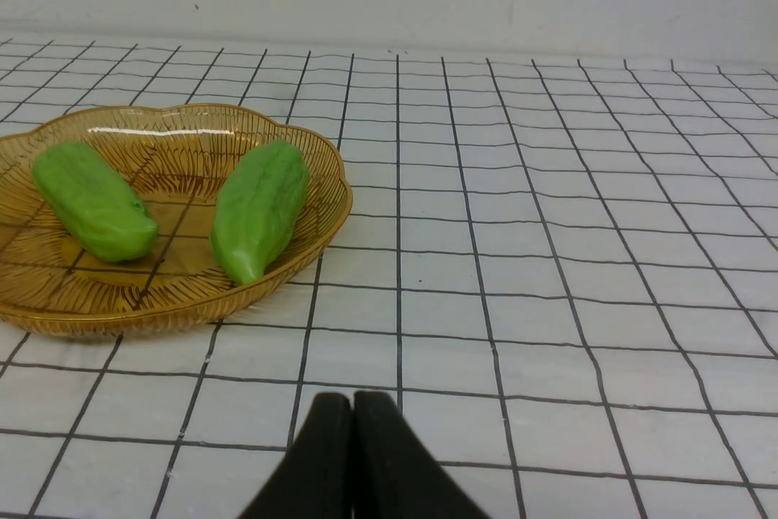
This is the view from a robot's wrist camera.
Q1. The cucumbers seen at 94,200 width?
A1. 45mm or so.

